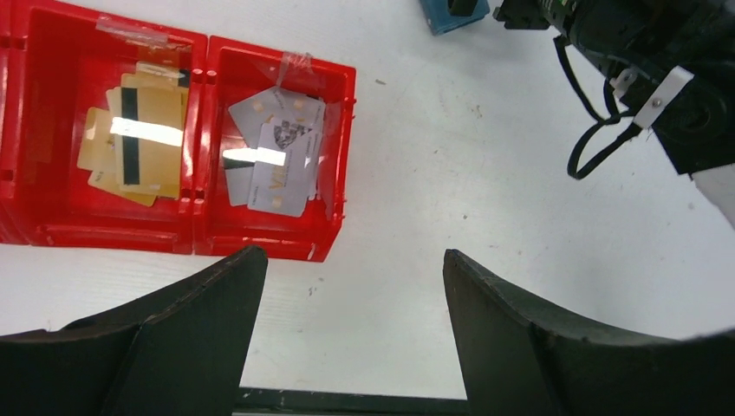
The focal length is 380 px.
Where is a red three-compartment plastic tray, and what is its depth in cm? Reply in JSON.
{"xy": [113, 236], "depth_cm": 30.4}
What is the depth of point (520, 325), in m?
0.07
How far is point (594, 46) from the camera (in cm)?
25.3
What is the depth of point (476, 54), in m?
0.45
